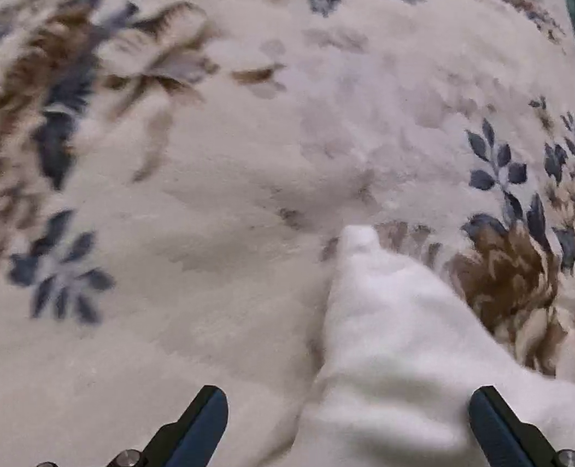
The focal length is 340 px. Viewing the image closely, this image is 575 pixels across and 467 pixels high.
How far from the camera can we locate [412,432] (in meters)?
0.096

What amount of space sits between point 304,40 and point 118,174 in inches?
5.68

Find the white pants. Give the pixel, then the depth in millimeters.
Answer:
[388,443], 97 millimeters

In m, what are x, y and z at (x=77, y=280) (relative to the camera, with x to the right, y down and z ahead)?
(-0.107, 0.018, 0.145)

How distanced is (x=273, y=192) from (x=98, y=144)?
107 millimetres

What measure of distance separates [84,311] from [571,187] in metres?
0.390

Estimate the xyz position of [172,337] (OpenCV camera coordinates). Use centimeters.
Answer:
(-5.5, 4.5, 14.4)

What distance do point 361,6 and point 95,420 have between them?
1.070ft

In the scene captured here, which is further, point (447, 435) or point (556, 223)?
point (556, 223)

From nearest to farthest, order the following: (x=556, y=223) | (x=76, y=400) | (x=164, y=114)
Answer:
(x=76, y=400)
(x=164, y=114)
(x=556, y=223)

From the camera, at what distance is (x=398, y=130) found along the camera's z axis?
0.646ft

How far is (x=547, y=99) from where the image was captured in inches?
9.95

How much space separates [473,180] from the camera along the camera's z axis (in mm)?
204

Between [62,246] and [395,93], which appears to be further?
[395,93]

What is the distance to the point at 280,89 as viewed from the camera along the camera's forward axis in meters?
0.190

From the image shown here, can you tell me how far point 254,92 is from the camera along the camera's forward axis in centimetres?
18.7

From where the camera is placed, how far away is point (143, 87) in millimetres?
179

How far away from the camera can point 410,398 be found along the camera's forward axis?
101 millimetres

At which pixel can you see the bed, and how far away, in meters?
[235, 252], 0.160 meters
